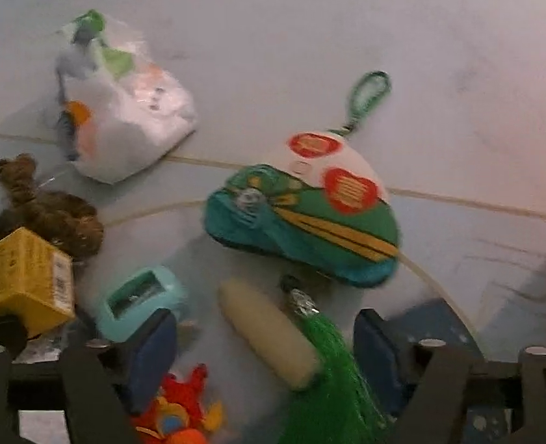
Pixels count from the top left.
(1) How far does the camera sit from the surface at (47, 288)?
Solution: about 176 millimetres
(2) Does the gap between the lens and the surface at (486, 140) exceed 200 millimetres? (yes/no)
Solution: yes
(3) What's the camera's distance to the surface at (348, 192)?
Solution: about 189 millimetres
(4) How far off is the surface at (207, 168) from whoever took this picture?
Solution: about 254 millimetres
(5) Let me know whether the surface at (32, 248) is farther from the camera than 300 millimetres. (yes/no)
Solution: no
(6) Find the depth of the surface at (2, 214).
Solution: about 208 millimetres
